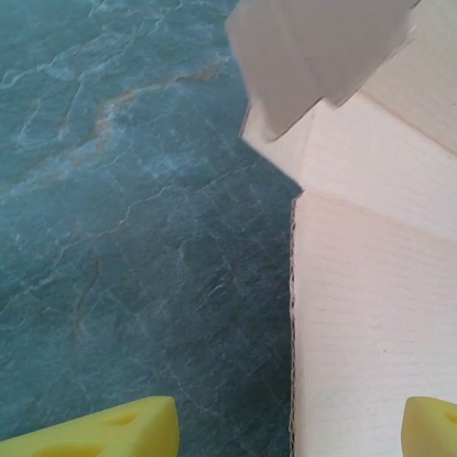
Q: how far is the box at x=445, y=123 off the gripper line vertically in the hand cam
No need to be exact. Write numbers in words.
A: Up: forty-five millimetres
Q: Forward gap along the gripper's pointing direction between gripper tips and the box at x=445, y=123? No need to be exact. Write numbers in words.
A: One hundred eight millimetres
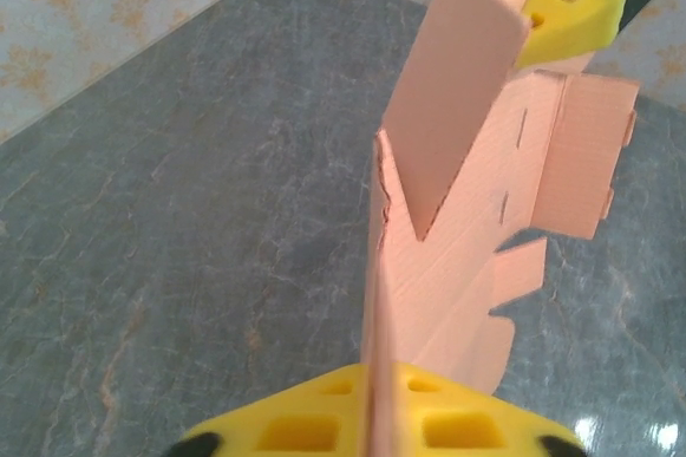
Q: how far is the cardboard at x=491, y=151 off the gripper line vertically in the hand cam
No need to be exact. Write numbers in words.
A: Up: eight millimetres
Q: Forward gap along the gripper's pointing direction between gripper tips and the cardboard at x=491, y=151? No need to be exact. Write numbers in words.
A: One hundred twenty-four millimetres
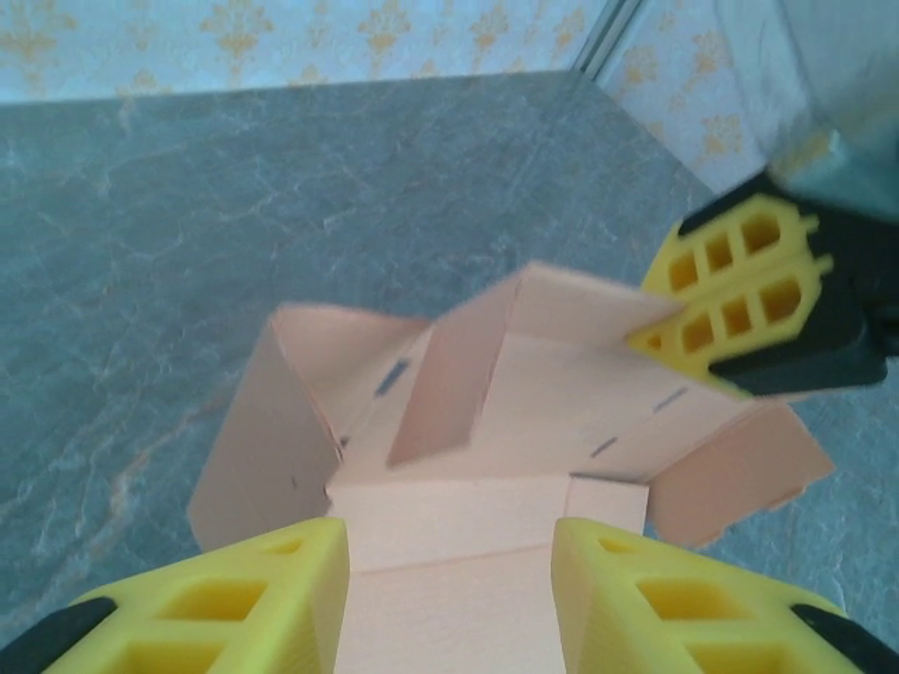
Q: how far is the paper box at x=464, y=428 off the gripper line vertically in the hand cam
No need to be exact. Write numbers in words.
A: Up: six millimetres
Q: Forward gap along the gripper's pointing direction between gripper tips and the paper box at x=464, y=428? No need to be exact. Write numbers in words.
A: Twenty-five millimetres
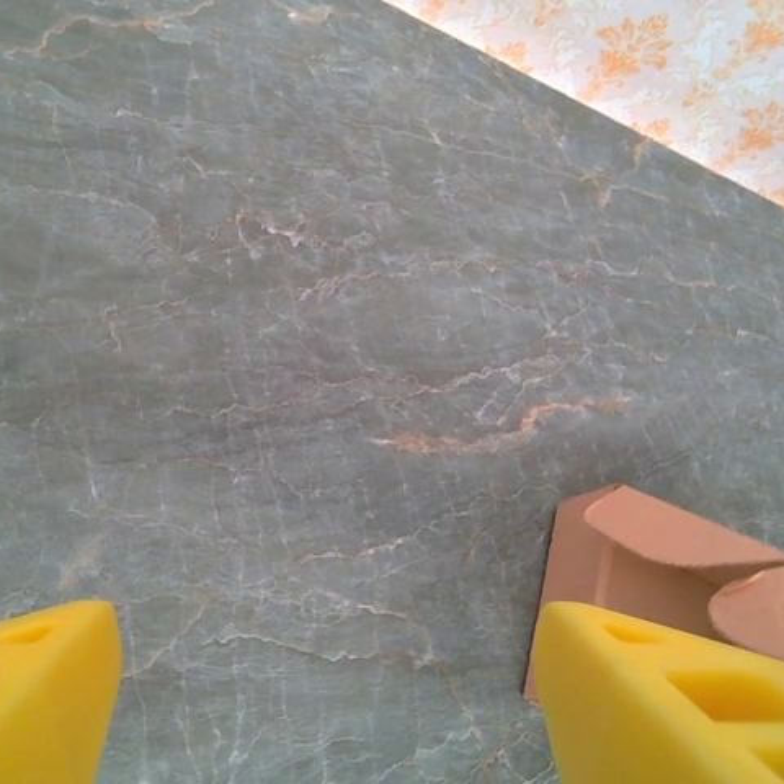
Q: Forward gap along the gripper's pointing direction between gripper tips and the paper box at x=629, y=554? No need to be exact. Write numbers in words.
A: One hundred sixty-four millimetres
